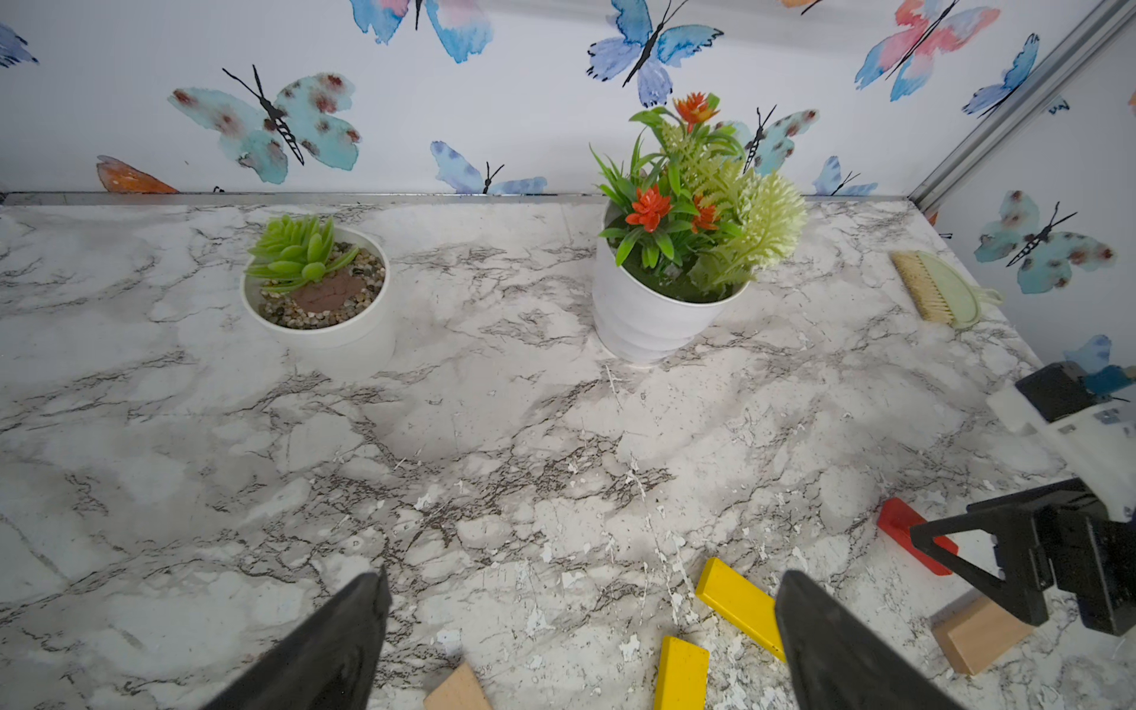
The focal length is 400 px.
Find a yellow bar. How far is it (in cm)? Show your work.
Pixel: (728, 593)
Endpoints: (735, 625), (761, 590)
Apparent size = sqrt((761 - 735)^2 + (625 - 590)^2) = 44 px
Physical size ≈ 3.2 cm
Distance from the camera = focal length * physical size / apparent size = 400 * 3.2 / 44 = 29.1 cm
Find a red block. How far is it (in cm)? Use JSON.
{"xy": [897, 516], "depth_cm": 35.8}
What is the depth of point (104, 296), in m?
0.331
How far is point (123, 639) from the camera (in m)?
0.239
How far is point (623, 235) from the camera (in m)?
0.302
